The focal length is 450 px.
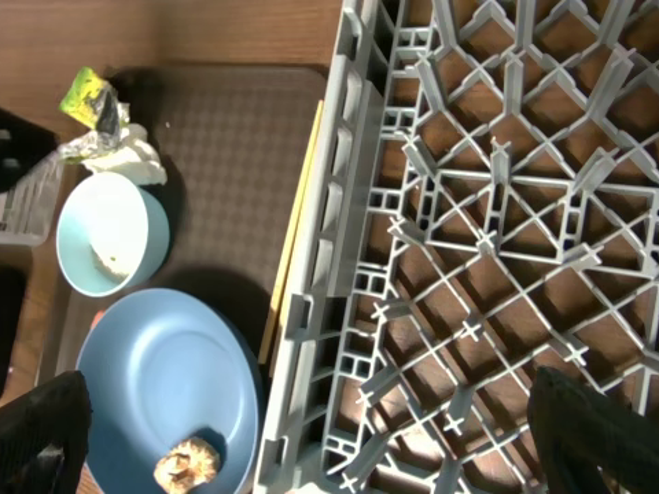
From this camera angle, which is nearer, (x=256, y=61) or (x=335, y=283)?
(x=335, y=283)

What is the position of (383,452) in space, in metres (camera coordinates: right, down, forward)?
(0.039, 0.149, 0.324)

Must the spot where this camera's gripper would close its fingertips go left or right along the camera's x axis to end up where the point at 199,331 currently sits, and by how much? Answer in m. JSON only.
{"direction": "left", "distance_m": 0.117}

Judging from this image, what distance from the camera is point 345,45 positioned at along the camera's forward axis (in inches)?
11.72

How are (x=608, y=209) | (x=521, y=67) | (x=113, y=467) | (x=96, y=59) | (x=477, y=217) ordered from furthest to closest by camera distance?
1. (x=96, y=59)
2. (x=113, y=467)
3. (x=477, y=217)
4. (x=608, y=209)
5. (x=521, y=67)

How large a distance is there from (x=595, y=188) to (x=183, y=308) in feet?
1.091

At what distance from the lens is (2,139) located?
31.4cm

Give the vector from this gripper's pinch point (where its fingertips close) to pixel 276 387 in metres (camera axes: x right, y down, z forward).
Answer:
(-0.030, 0.055, 0.187)

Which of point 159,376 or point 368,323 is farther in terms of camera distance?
point 159,376

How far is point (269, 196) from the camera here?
407mm

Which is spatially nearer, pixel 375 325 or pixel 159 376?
pixel 375 325

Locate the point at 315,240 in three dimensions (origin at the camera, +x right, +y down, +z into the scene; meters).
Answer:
(-0.010, -0.004, 0.288)

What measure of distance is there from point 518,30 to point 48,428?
0.348 meters

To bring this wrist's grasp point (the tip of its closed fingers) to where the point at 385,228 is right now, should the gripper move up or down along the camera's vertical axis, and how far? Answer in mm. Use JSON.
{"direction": "up", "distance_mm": 49}

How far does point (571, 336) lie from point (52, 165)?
0.537m

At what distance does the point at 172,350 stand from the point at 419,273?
0.247m

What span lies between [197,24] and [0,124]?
232 mm

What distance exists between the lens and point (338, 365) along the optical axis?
35.3cm

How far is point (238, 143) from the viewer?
1.395 feet

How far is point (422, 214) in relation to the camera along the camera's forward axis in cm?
34.4

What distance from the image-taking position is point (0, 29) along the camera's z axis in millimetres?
582

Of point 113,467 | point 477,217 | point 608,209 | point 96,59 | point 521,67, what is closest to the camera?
point 521,67

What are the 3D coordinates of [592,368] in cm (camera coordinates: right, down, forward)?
(17.7, 8.2, 30.5)

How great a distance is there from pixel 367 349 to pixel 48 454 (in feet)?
0.985

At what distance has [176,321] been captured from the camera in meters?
0.415

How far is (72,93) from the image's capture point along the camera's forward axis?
0.470 m

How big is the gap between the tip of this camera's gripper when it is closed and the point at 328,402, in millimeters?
275
